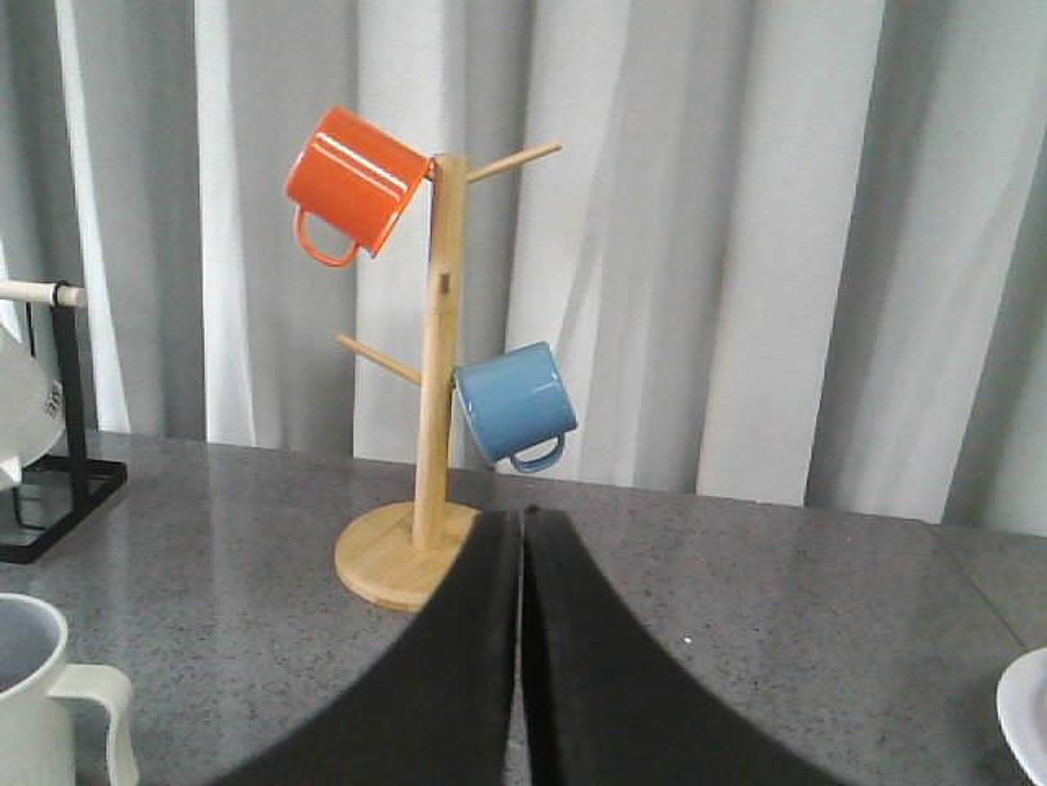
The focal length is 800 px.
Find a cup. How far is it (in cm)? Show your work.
Location: (514, 400)
Endpoints: (471, 428), (567, 394)
Span in pixels = sqrt((567 - 471)**2 + (428 - 394)**2) = 102 px
True span ~ 6.7 cm
Depth = focal length * true span / span in pixels = 800 * 6.7 / 102 = 52.5 cm
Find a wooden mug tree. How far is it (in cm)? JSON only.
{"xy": [395, 552], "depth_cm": 58.0}
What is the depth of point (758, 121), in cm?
61.8
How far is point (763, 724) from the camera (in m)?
0.47
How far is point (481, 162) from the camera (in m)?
0.65
